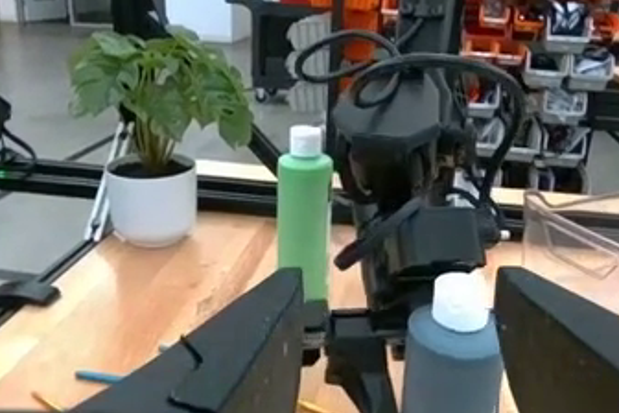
To make the green bottle at x=306, y=165's bounding box enclose the white cap at x=457, y=303 as well, do you extend it on the left or right side?
Answer:
right
If the photo were cut vertically halfway between the white cap at x=457, y=303 and the green bottle at x=306, y=165, would the white cap at x=457, y=303 be on the right or left piece?
Answer:
right
With one ping from a sonar on the camera, would it pick up the echo off the green bottle at x=306, y=165 after the one off the white cap at x=457, y=303?
Answer:
yes
Would the white cap at x=457, y=303 need a longer hook than the green bottle at x=306, y=165 to pull it in to the camera?
Answer:
no
